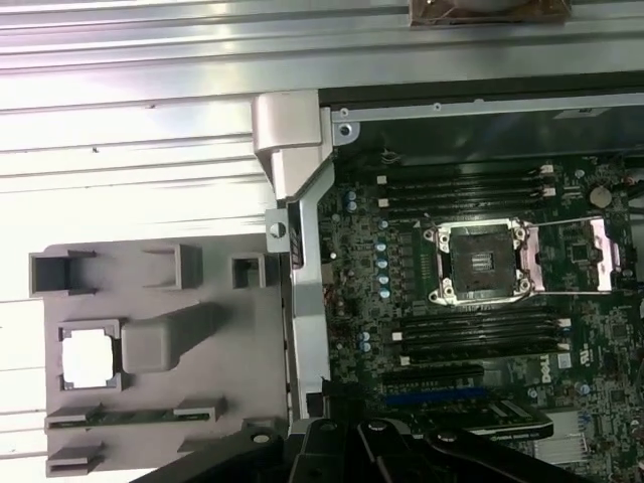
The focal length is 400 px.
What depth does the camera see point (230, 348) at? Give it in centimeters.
about 36.4cm

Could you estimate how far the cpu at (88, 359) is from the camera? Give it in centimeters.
about 34.7cm

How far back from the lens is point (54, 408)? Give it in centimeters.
about 35.7cm

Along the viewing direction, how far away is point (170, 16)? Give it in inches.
about 15.2in

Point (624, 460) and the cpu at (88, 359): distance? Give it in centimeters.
about 48.8cm

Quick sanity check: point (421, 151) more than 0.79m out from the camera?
no

